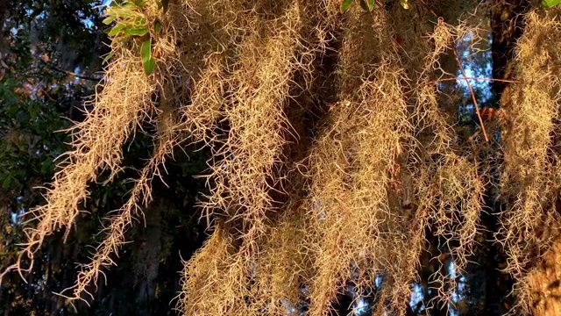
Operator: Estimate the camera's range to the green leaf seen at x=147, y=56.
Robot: The depth is 152 cm.
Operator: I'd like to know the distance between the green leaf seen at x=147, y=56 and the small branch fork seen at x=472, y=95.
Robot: They're about 55 cm apart.
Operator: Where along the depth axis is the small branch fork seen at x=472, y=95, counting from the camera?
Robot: It's roughly 164 cm from the lens.
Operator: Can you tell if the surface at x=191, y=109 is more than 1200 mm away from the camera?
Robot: Yes
